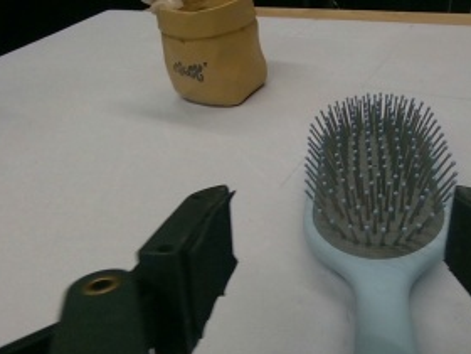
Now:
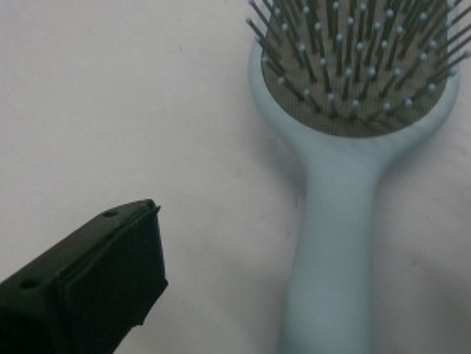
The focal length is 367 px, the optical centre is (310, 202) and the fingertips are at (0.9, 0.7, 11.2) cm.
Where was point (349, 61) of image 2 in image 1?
[374, 207]
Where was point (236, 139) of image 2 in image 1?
[296, 275]
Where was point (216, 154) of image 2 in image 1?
[281, 288]
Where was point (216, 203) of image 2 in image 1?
[283, 324]
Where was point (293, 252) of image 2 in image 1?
out of view
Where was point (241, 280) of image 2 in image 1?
out of view
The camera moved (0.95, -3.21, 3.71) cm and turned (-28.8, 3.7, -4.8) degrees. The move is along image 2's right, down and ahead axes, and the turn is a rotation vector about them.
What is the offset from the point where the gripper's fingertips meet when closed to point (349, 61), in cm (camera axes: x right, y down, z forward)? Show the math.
Same point in image 1: (374, 207)
Lens distortion: small
Without the rotation = (374, 207) rotated by (28.8, -3.7, 4.8) degrees = (364, 13)
Shift in y = 13 − 61 = -48 px
Pixels from centre = 13 − 202 = -189 px
Depth = (focal length × move down − pixels from centre × move ahead) ÷ shift = (367 × (-3.21) − (-189) × 3.71) ÷ (-48) = (-1178.07 − (-701.19)) ÷ (-48) = -476.88 ÷ (-48) = 9.9 cm
Right of the camera = (x − centre x) × depth ÷ focal length = (349 − 310) × 9.9 ÷ 367 = 1.1 cm
Down from the camera = (y − centre y) × depth ÷ focal length = (61 − 202) × 9.9 ÷ 367 = -3.8 cm
Offset = (right, down, depth) − fingertips = (1.1, -3.8, 9.9) − (0.9, 0.7, 11.2) = (0.2, -4.5, -1.3) cm
Is that point where the fingertips would close? no
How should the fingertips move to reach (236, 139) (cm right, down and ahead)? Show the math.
Same point in image 1: (296, 275)
Lens distortion: small
Without the rotation = (296, 275) rotated by (28.8, -3.7, 4.8) degrees = (273, 83)
Shift in y = 83 − 139 = -56 px
Pixels from centre = 83 − 202 = -119 px
Depth = (focal length × move down − pixels from centre × move ahead) ÷ shift = (367 × (-3.21) − (-119) × 3.71) ÷ (-56) = (-1178.07 − (-441.49)) ÷ (-56) = -736.58 ÷ (-56) = 13.2 cm
Right of the camera = (x − centre x) × depth ÷ focal length = (236 − 310) × 13.2 ÷ 367 = -2.7 cm
Down from the camera = (y − centre y) × depth ÷ focal length = (139 − 202) × 13.2 ÷ 367 = -2.3 cm
Offset = (right, down, depth) − fingertips = (-2.7, -2.3, 13.2) − (0.9, 0.7, 11.2) = (-3.6, -3.0, 2.0) cm
Is that point where the fingertips would close? no
